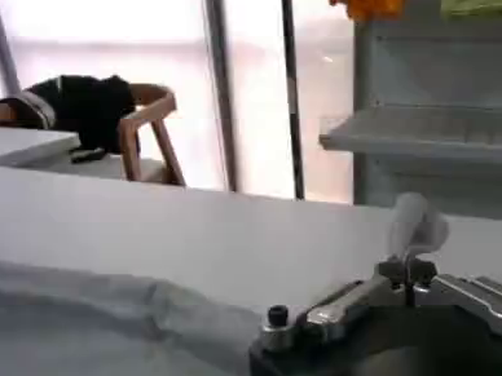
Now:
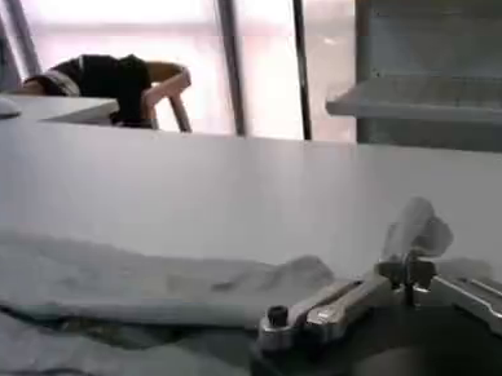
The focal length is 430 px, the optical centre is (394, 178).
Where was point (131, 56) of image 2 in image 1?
[114, 77]
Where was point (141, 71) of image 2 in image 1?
[125, 94]
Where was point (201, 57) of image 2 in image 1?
[189, 79]
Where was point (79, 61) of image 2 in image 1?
[57, 82]
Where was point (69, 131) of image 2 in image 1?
[2, 177]
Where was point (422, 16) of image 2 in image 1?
[426, 41]
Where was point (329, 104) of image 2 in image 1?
[323, 136]
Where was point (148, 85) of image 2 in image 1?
[131, 109]
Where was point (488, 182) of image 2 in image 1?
out of view
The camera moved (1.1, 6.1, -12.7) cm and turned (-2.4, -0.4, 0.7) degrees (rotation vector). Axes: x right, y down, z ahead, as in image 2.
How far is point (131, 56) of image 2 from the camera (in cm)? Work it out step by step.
Match in image 1: (114, 77)
Lens distortion: small
Without the rotation = (114, 77) rotated by (2.4, 0.4, -0.7) degrees = (114, 62)
Disparity in x = 114 - 131 = -17 px
Pixels from centre = 114 - 394 = -280 px
Depth = (focal length * move right - pixels from centre * move ahead) / disparity = (430 * 1.1 - (-280) * (-12.7)) / (-17) = (473 - 3556) / (-17) = -3083 / (-17) = 181.4 cm
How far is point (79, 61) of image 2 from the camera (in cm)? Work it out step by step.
Match in image 1: (57, 82)
Lens distortion: too large to triangulate
Estimated depth ≈ 174.6 cm
